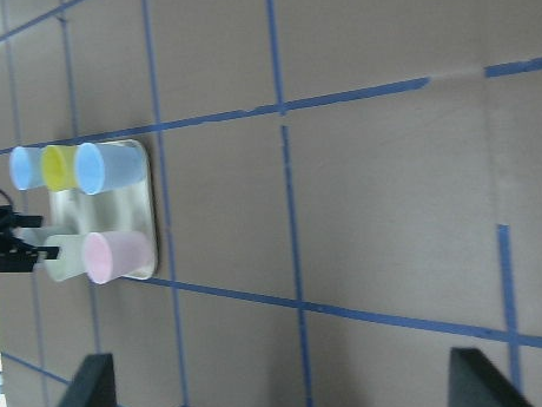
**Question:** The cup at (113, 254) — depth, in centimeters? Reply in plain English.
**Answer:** Seen from the camera, the cup at (113, 254) lies at a depth of 79.5 centimeters.

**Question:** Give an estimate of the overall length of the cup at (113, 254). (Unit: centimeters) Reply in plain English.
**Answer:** Physically, the cup at (113, 254) is about 10.6 centimeters in length.

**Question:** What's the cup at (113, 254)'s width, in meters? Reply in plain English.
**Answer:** The true width of the cup at (113, 254) is 0.067 meters.

